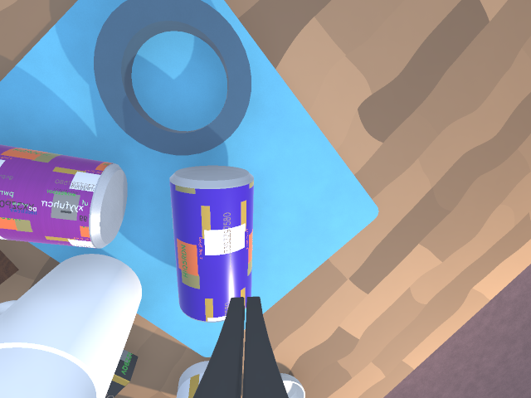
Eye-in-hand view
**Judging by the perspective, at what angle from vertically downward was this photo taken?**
20°

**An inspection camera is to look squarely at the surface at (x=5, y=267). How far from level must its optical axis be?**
0°

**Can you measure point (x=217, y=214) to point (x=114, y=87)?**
11.8 centimetres

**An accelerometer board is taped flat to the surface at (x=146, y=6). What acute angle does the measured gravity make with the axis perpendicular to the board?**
0°

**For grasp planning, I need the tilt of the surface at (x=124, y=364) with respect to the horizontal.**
90°

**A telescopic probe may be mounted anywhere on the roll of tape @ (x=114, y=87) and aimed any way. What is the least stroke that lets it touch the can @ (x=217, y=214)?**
1.2 centimetres

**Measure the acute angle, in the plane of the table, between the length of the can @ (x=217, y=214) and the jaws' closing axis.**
87°

